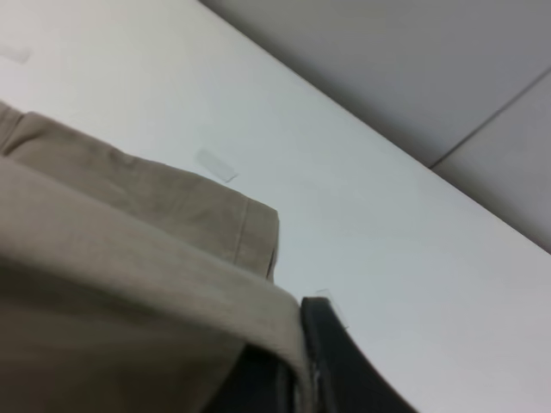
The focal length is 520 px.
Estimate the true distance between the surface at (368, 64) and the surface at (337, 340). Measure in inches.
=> 13.6 in
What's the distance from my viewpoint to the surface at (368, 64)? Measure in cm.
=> 40.6 cm
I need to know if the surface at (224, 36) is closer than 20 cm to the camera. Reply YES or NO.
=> NO
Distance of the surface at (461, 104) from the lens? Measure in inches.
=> 15.4 in
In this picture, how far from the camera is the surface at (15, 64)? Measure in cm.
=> 34.0 cm
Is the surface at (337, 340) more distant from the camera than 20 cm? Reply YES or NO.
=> NO
